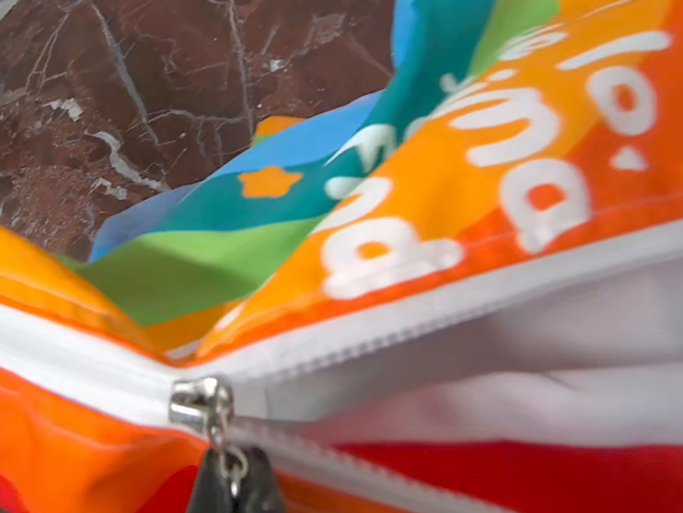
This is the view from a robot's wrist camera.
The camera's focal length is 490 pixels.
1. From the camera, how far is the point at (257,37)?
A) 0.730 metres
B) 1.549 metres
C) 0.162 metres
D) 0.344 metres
D
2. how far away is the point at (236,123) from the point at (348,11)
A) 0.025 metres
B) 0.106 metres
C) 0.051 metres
B
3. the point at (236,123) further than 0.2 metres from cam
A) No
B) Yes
B
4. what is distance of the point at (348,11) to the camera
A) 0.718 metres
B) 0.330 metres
B
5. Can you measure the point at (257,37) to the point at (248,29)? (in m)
0.012 metres
